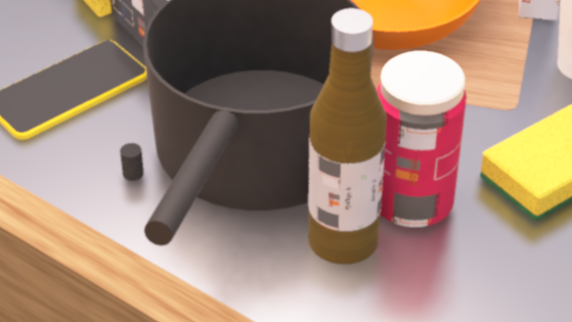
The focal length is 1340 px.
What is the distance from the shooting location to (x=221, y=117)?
1.088 meters

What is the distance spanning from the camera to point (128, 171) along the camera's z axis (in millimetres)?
1195

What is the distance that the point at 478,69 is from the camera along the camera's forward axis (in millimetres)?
1319

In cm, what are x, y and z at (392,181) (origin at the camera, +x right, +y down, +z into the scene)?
(8.9, 1.7, 112.6)

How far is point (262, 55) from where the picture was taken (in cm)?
130.0

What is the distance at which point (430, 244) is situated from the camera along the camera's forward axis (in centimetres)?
114.5

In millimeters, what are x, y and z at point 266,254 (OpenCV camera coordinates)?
(-16, 79, 1137)

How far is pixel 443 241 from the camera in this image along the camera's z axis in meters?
1.148

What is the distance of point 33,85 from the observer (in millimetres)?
1290

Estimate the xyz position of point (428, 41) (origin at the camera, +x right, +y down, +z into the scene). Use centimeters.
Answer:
(13.7, -11.5, 129.7)

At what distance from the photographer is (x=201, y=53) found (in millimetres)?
1275

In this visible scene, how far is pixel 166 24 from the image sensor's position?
47.83 inches
